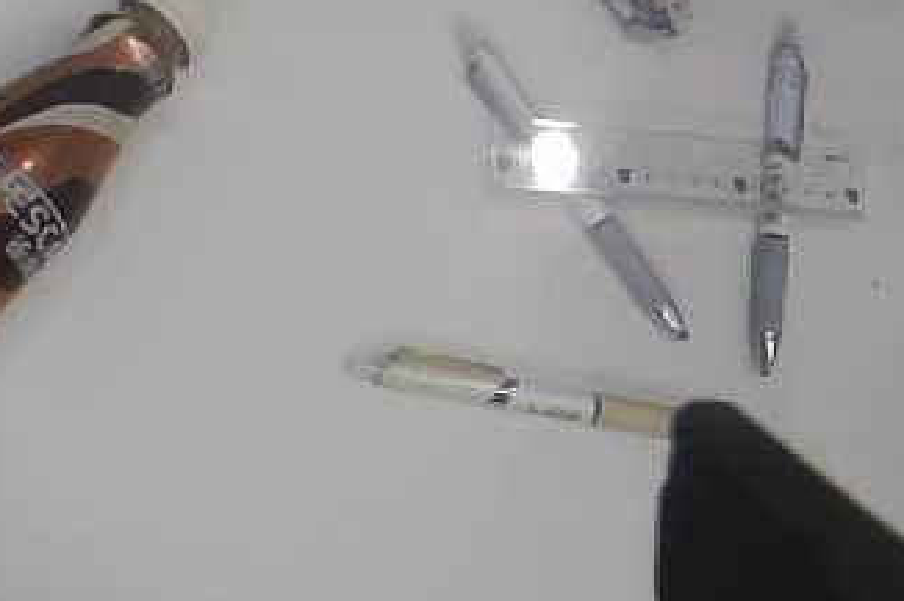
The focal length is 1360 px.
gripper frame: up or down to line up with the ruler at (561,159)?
Down.
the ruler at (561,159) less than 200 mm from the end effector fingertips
No.
